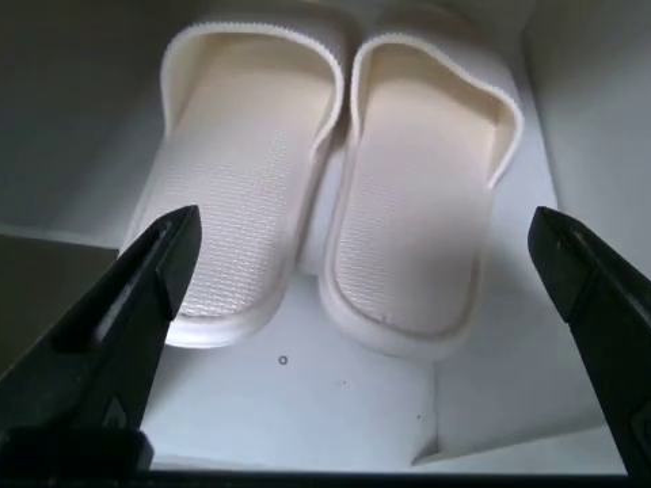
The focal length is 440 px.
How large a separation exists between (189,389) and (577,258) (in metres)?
0.312

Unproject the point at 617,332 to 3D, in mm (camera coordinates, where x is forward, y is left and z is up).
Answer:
(91, -61, -19)

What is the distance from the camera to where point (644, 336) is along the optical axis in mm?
82

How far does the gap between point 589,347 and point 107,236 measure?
188 mm

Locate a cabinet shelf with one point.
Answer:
(356,400)

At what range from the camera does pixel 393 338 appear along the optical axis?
0.159m

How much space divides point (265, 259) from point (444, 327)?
0.074 metres

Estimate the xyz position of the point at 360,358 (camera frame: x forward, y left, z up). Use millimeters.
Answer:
(363, -29, -94)

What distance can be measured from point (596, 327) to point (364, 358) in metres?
0.278

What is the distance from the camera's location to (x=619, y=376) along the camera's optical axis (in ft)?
0.299

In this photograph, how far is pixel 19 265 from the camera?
19.5 cm

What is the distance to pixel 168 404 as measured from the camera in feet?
1.112

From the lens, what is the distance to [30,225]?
0.659 ft

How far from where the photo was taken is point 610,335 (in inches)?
3.65

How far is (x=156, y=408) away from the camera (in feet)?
1.109
